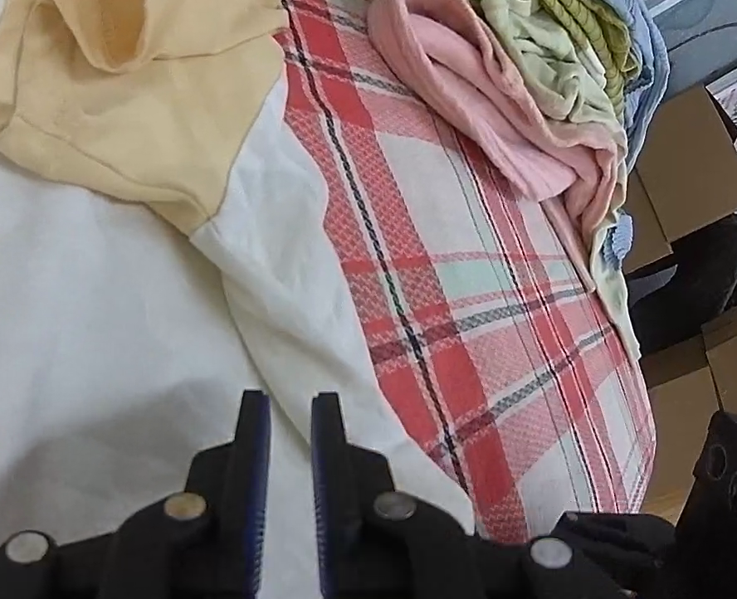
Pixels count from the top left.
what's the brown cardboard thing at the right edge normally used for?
Cardboard boxes are normally used for storing or shipping things.
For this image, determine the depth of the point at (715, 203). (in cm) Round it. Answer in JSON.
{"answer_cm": 102}
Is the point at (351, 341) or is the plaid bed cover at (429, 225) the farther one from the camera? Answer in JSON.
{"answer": "plaid bed cover at (429, 225)"}
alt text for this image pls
A black gripper over a white and yellow garment on a red plaid cloth, with more clothes piled nearby.
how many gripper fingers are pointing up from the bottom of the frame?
two
